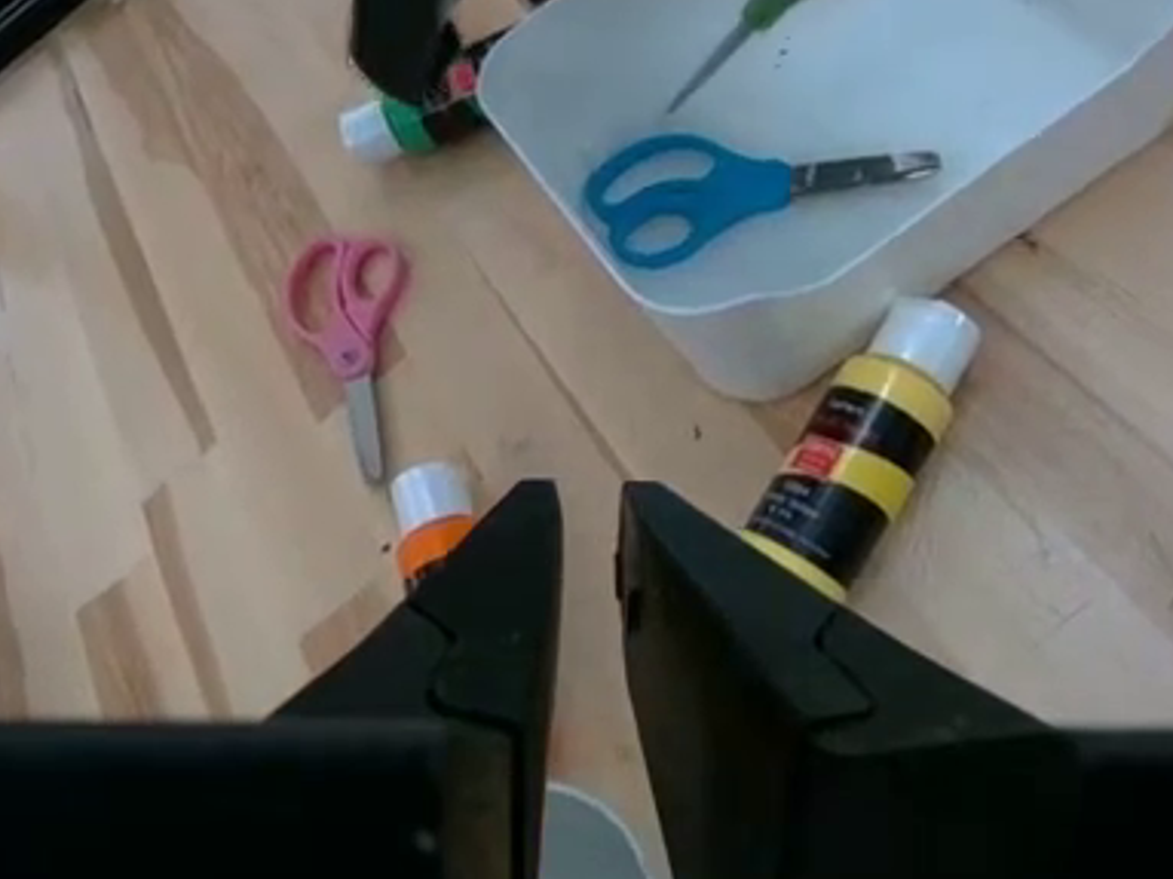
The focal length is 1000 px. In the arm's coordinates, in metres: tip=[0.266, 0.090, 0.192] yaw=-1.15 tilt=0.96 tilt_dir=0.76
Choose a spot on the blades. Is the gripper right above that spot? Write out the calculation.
Blades: pixel (727, 53)
Going straight down, the gripper lands at: (862, 764)
Gap right in the picture ≈ -0.004 m
Gap up in the picture ≈ 0.253 m
Picture right, in the arm's axes = (cos(yaw), sin(yaw)) = (cos(-1.15), sin(-1.15)) = (0.408, -0.913)
Picture up, in the arm's axes = (-sin(yaw), cos(yaw)) = (0.913, 0.408)
Move = gap right × picture right + gap up × picture up = -0.004 × (0.408, -0.913) + 0.253 × (0.913, 0.408) = (0.229, 0.107) m
New position = tip + move = (0.266, 0.090) + (0.229, 0.107) = (0.495, 0.197) m
Distance to move = √(0.229² + 0.107²) = 0.253 m
Lined up (within 0.02 m)? 0.253 ≥ 0.02, so no
